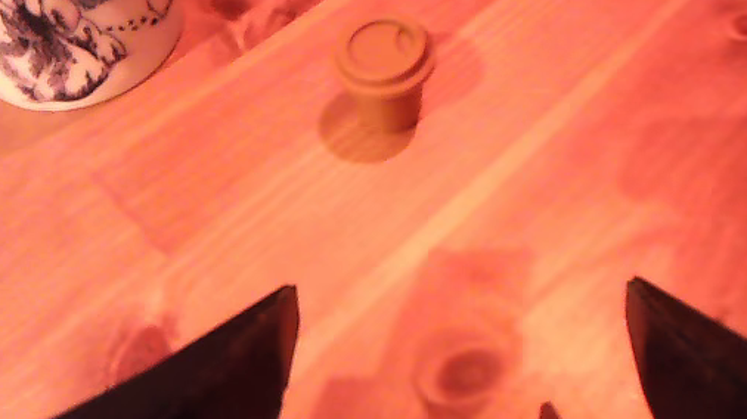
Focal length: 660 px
Prompt: Measure how far the small brown coffee capsule at pixel (384, 56) and the cup at pixel (68, 8) are from each other. Give it in m.
Response: approximately 0.090 m

Prompt: How far does the camera sit from the small brown coffee capsule at pixel (384, 56)? Give it in m.
Response: approximately 0.189 m

Prompt: check: width of the small brown coffee capsule at pixel (384, 56) < 0.047 m?
Response: yes

